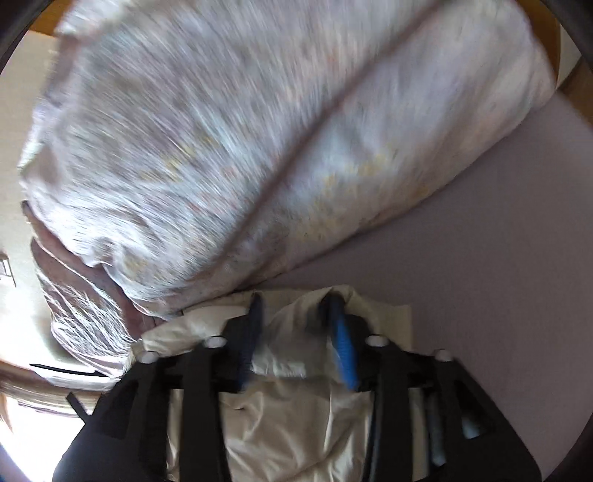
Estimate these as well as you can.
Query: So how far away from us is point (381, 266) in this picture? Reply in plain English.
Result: Along the camera's viewing axis, point (381, 266) is 0.176 meters out.
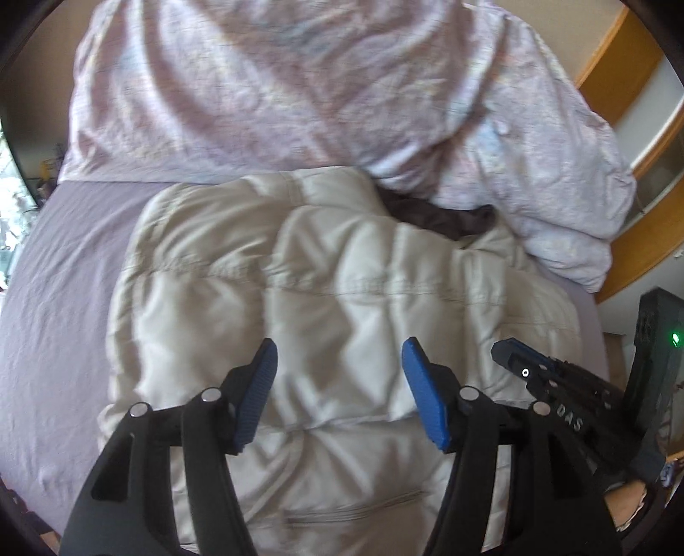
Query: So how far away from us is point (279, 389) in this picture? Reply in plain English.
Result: Along the camera's viewing axis, point (279, 389) is 0.147 meters out.
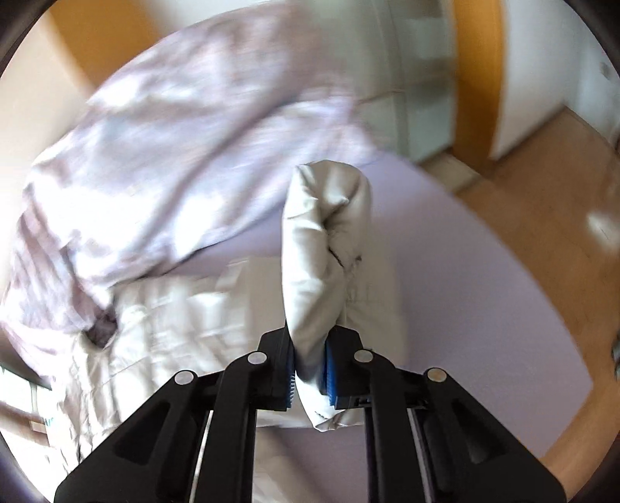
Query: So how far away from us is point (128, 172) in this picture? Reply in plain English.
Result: Along the camera's viewing axis, point (128, 172) is 0.233 meters out.
